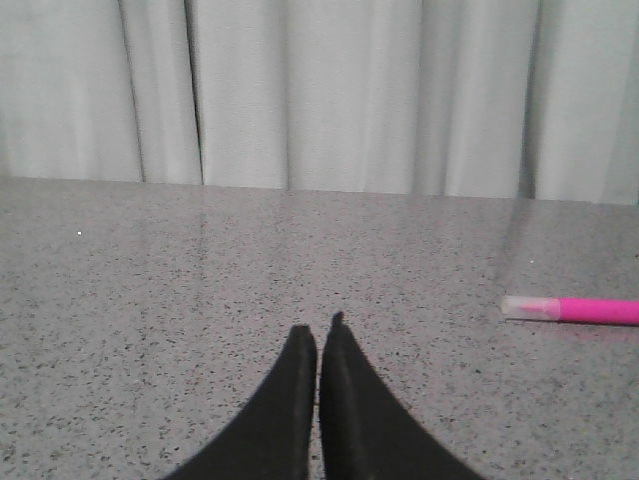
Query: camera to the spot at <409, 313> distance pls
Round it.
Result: 0.34 metres
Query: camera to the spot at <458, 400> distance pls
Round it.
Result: 0.26 metres
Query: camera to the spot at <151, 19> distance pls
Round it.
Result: 0.55 metres
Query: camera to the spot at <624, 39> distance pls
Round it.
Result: 0.55 metres
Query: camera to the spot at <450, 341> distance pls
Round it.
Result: 0.31 metres
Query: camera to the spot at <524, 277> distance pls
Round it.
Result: 0.40 metres
